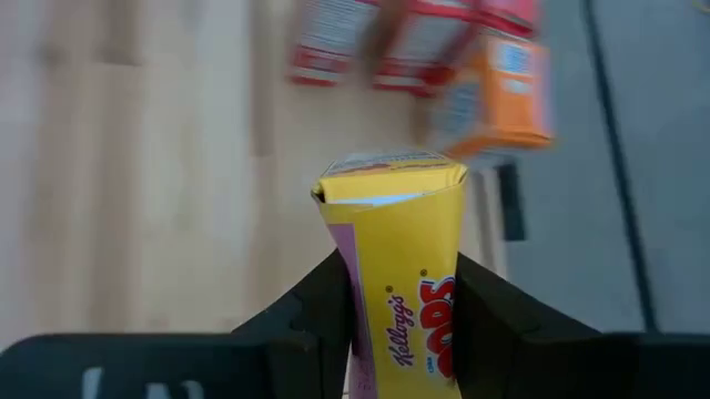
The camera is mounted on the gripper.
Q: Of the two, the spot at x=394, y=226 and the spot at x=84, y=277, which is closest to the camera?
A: spot at x=394, y=226
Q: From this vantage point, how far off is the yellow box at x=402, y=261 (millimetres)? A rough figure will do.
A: 80
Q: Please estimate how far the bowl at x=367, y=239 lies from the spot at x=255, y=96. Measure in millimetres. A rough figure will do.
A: not in view
